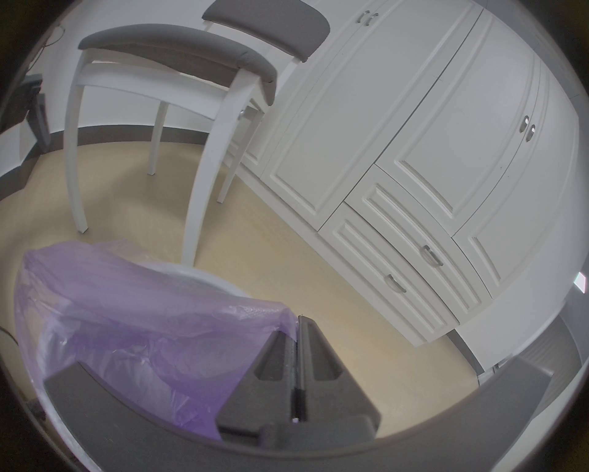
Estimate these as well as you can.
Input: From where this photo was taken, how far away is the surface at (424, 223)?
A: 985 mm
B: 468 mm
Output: B
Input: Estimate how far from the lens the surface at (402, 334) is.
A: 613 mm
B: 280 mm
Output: A
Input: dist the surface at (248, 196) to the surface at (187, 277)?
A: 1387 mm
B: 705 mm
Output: B
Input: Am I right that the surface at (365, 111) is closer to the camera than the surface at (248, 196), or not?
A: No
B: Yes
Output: B
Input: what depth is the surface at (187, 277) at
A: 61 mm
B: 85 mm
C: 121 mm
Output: C
